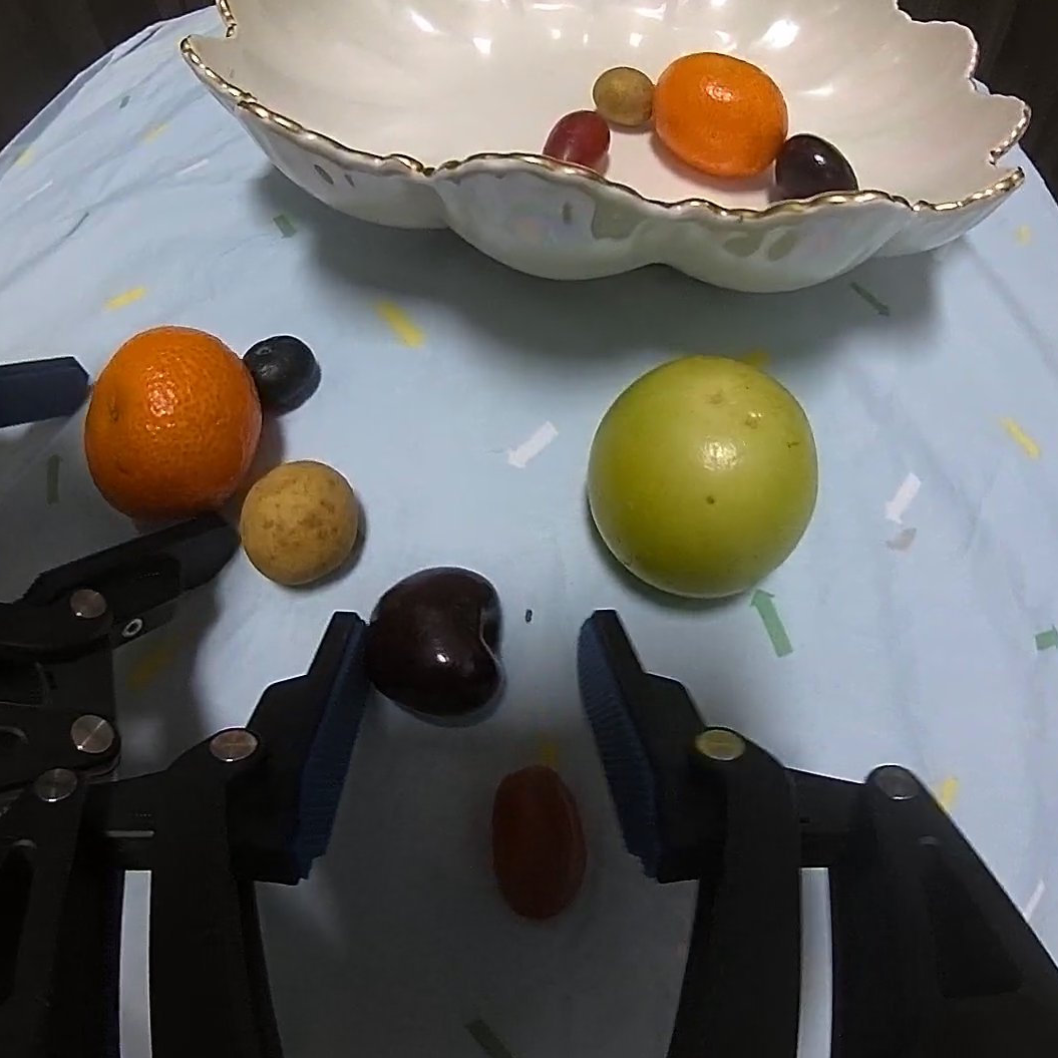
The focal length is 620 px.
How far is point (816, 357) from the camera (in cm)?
15.1
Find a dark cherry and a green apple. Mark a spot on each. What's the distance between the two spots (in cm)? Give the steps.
Dark cherry: at (437, 624), depth ≈ 11.1 cm
Green apple: at (704, 460), depth ≈ 10.1 cm
Gap across the image ≈ 5.5 cm
Depth gap = 11.1 - 10.1 = 1.0 cm
Total distance = √(gap across the image² + depth gap²) = √(5.5² + 1.0²) = 5.6 cm
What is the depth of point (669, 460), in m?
0.10
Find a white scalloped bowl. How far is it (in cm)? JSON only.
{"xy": [414, 49], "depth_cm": 22.4}
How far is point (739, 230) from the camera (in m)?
0.10
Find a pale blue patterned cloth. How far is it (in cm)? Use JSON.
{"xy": [977, 615], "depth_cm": 11.4}
